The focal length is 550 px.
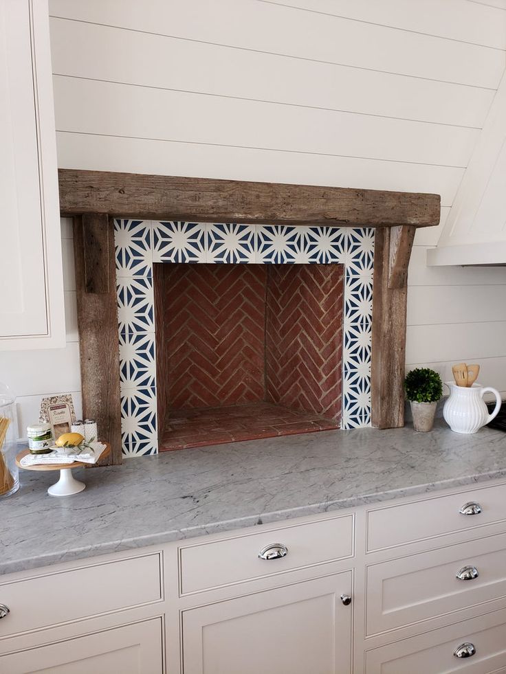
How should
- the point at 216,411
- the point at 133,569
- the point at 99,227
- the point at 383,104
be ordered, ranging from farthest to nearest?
the point at 216,411 → the point at 383,104 → the point at 99,227 → the point at 133,569

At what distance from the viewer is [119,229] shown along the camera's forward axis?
1.70 metres

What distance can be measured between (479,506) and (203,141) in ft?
4.64

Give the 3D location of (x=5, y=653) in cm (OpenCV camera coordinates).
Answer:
(-54, 69, 120)

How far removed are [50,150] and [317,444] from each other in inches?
49.1

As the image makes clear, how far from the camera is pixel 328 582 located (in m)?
1.49

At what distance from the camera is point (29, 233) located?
4.33 ft

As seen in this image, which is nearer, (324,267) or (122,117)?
(122,117)

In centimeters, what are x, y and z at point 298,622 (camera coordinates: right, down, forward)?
(12, 77, 147)

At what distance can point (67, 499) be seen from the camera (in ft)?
4.80

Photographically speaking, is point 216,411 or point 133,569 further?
point 216,411

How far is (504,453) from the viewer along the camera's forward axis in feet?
5.95

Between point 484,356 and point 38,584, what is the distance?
1880 mm

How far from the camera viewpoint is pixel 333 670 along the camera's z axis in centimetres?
154

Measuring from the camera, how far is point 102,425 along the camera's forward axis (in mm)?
1709

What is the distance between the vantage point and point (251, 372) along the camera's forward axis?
2416 millimetres

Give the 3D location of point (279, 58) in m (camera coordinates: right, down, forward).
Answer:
(0.08, -0.88, 1.73)

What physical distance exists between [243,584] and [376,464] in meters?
0.57

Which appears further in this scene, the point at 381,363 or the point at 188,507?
the point at 381,363

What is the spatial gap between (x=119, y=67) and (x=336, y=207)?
776 mm

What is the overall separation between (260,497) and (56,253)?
2.71ft

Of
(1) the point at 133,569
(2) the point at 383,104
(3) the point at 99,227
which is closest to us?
(1) the point at 133,569

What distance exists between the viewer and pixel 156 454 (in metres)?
1.83
